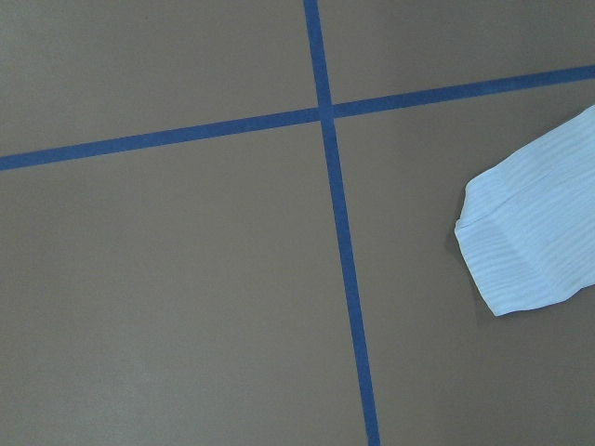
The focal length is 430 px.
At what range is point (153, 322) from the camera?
329mm

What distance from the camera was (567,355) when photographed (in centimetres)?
33.3

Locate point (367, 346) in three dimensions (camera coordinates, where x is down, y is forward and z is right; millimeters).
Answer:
(92, 331, 53)

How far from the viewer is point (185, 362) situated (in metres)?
0.33

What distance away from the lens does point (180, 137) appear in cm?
31.6

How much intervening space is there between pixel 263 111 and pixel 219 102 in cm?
3.2

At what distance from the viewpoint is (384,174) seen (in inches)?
12.59

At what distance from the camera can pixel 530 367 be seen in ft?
1.09

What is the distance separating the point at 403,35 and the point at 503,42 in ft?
0.24

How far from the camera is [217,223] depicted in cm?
32.2

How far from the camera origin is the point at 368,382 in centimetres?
33.4

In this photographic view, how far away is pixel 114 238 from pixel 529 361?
0.33 meters

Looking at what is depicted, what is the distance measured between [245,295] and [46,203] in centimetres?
16.3

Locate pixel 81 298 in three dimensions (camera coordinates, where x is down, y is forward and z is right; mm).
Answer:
(55, 327, -164)

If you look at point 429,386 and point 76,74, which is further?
point 429,386

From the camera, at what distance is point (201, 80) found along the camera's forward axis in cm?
31.3

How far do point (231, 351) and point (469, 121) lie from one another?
24.8cm

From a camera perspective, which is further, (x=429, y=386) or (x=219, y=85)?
(x=429, y=386)

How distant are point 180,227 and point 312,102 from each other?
0.13 m

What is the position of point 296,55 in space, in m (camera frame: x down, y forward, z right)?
(-0.123, 0.312, -0.001)
